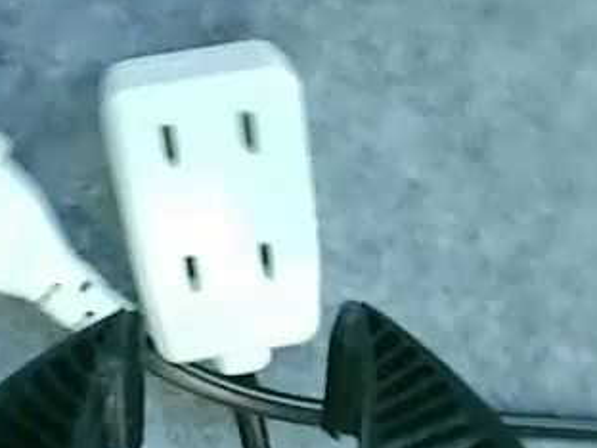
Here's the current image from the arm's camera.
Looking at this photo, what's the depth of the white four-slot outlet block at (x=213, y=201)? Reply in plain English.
The white four-slot outlet block at (x=213, y=201) sits about 13.2 centimeters away.
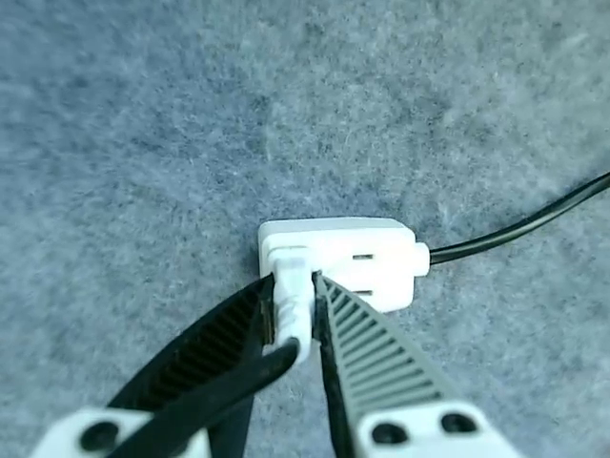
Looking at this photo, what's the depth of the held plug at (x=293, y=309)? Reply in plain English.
The held plug at (x=293, y=309) sits about 11.5 centimeters away.
